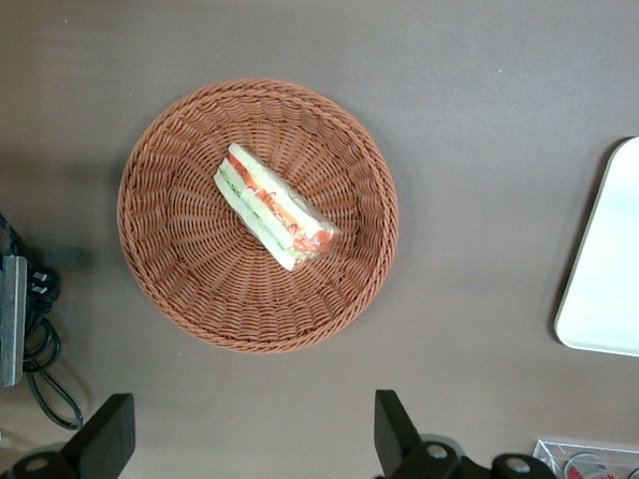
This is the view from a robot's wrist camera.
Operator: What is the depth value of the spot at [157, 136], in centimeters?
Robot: about 40.9 centimeters
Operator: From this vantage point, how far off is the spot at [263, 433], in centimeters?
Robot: about 56.7 centimeters
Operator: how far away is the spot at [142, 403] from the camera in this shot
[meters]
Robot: about 0.551 meters
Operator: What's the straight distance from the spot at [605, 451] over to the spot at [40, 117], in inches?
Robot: about 33.0 inches
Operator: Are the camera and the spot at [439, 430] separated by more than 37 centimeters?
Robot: yes
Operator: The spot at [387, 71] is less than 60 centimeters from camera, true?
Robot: yes
